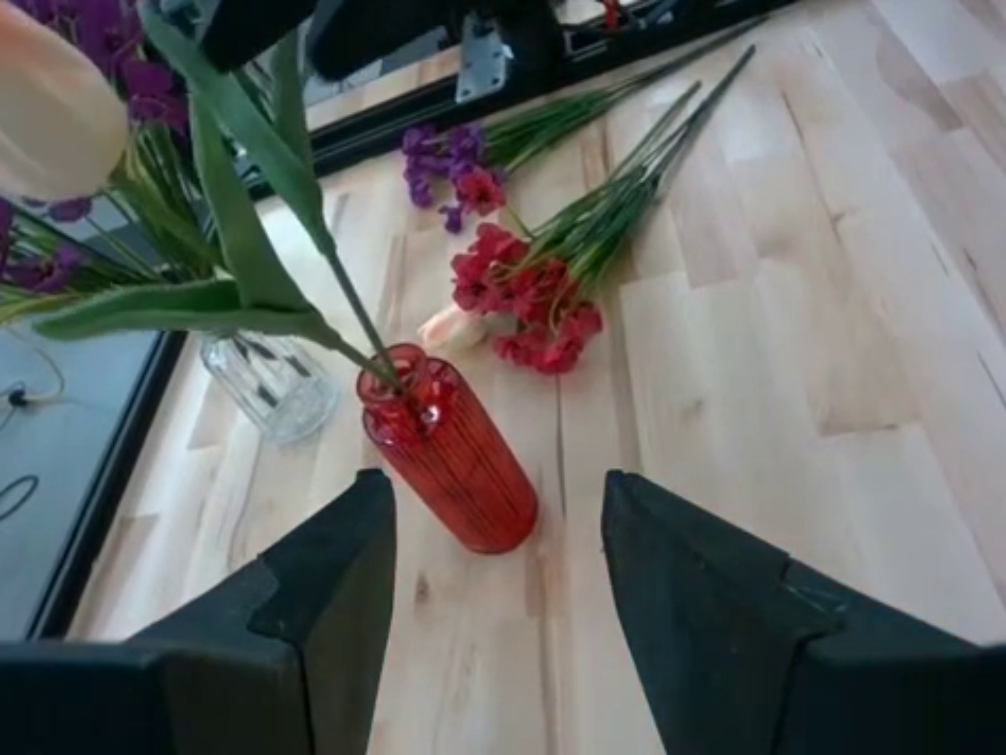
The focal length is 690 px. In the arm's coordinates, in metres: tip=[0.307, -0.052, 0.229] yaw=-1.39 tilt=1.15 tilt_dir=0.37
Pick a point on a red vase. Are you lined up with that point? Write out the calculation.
Red vase: pixel (448, 450)
Going straight down, the gripper lands: below the picture
Gap right in the picture ≈ -0.066 m
Gap up in the picture ≈ 0.132 m
Picture right, in the arm's axes = (cos(yaw), sin(yaw)) = (cos(-1.39), sin(-1.39)) = (0.180, -0.984)
Picture up, in the arm's axes = (-sin(yaw), cos(yaw)) = (0.984, 0.180)
Move = gap right × picture right + gap up × picture up = -0.066 × (0.180, -0.984) + 0.132 × (0.984, 0.180) = (0.118, 0.089) m
New position = tip + move = (0.307, -0.052) + (0.118, 0.089) = (0.425, 0.037) m
Length of the move = √(0.118² + 0.089²) = 0.148 m
Lined up (within 0.02 m)? 0.148 ≥ 0.02, so no
